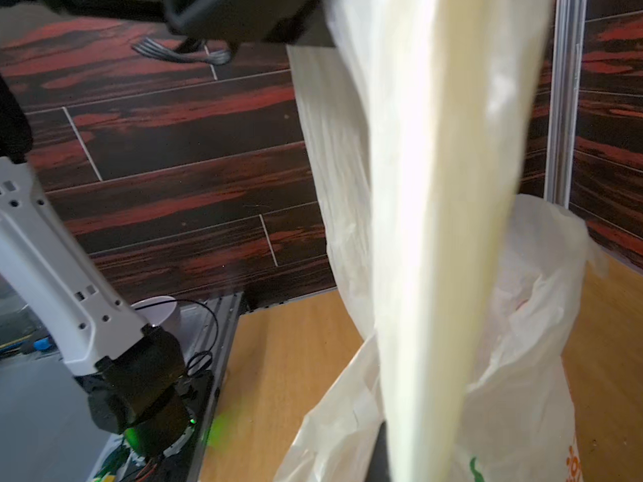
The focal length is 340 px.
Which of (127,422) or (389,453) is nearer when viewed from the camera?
(389,453)

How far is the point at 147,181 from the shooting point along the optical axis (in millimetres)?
679

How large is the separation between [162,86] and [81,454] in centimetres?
50.1

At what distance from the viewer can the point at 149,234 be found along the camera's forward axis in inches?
28.25

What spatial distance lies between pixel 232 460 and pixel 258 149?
18.01 inches

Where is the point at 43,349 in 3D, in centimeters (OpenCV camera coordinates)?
(-49.5, 18.7, 75.8)

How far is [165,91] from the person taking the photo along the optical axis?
62.3 centimetres

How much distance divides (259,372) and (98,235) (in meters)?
0.391

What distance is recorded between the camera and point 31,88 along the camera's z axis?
622mm

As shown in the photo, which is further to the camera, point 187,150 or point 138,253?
point 138,253

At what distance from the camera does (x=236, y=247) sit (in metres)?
0.734

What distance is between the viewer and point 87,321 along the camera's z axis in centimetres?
39.2

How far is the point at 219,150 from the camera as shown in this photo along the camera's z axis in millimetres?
660

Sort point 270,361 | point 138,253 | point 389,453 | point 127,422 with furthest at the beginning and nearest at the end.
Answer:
point 138,253, point 270,361, point 127,422, point 389,453

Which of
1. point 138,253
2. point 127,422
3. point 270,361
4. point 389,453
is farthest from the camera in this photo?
point 138,253

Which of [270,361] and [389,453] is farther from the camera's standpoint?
[270,361]

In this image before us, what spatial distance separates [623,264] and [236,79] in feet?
2.491

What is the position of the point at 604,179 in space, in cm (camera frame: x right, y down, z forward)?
(54.6, -11.2, 56.1)

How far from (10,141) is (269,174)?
0.359 meters

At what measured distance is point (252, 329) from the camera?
0.655 meters

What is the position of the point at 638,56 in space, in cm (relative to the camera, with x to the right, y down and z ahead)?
(49.6, -27.5, 44.5)

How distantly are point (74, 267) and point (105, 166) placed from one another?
1.090ft

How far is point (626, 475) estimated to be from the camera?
0.275m
